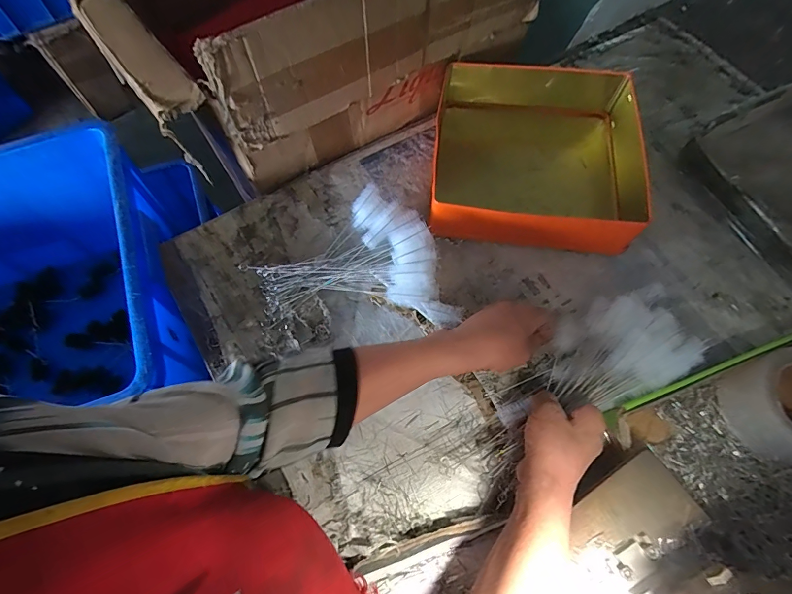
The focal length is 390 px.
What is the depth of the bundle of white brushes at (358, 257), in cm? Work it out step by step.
Edge pixels: (246, 267), (438, 267)
Physical span ≈ 22.3 cm
Span in the image = 438 − 246 = 192 px
Depth = focal length × physical span ÷ span in the image = 390 × 22.3 ÷ 192 = 45.3 cm
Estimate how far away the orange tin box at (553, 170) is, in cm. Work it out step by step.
Edge pixels: (432, 157), (647, 158)
Physical span ≈ 28.8 cm
Span in the image = √((647 − 432)² + (158 − 157)²) = 215 px
Depth = focal length × physical span ÷ span in the image = 390 × 28.8 ÷ 215 = 52.2 cm
